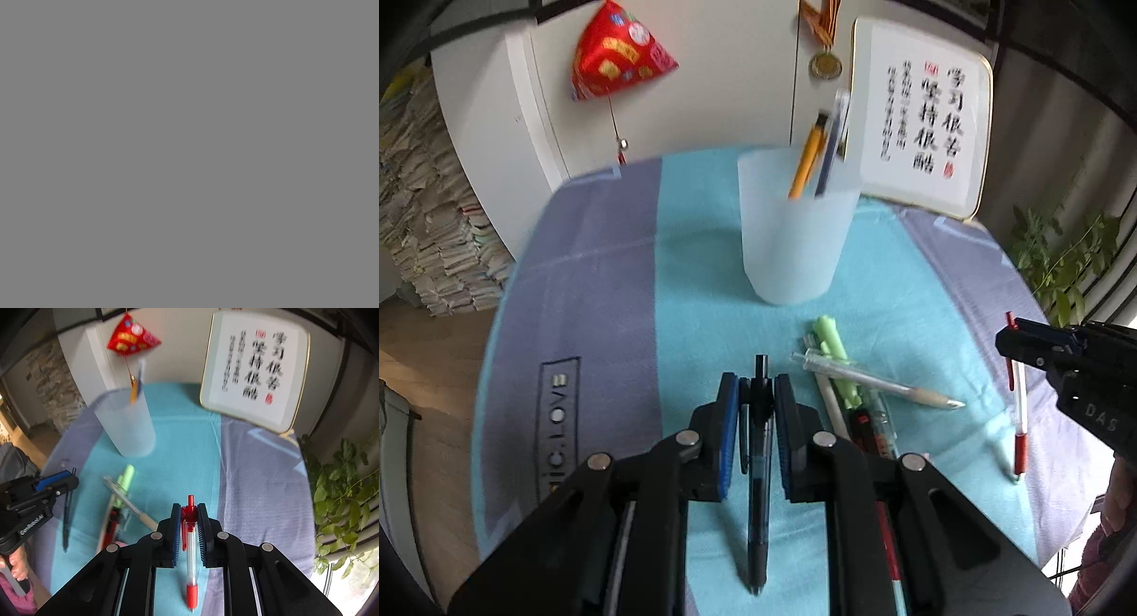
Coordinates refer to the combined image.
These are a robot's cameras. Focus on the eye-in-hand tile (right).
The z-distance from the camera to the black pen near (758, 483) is 10.8 cm.
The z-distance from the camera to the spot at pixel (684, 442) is 7.6 cm.
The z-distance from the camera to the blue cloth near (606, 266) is 23.6 cm.
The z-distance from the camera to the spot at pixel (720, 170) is 33.0 cm.
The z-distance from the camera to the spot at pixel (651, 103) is 43.7 cm.
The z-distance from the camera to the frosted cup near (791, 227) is 15.6 cm.
